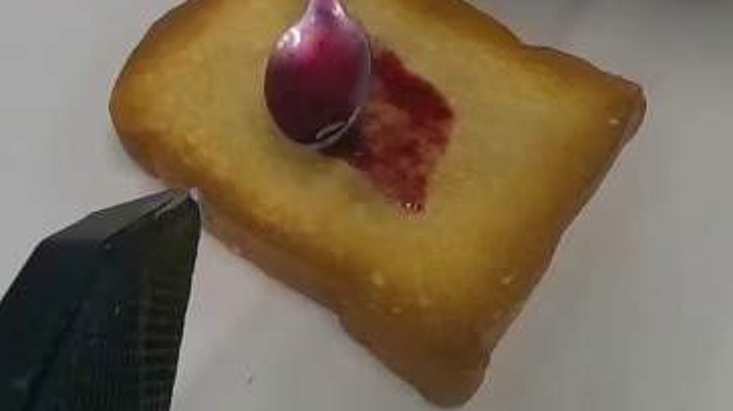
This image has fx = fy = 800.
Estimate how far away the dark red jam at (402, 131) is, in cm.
22.7
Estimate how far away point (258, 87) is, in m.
0.23
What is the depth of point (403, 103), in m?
0.23
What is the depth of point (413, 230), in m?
0.20
